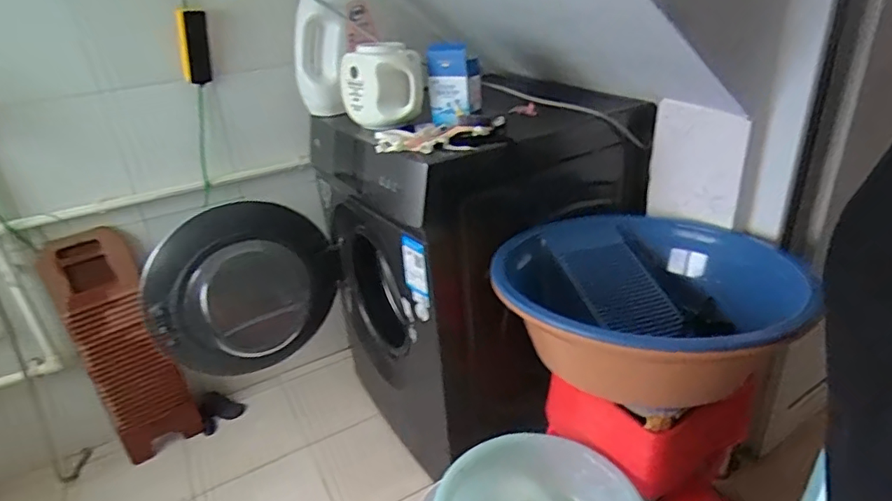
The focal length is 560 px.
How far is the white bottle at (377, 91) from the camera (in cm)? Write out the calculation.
Opposite edges: (382, 42), (382, 129)
Physical span ≈ 18.2 cm
Apparent span = 129 − 42 = 87 px
Depth = focal length × physical span ÷ apparent span = 560 × 18.2 ÷ 87 = 117.1 cm
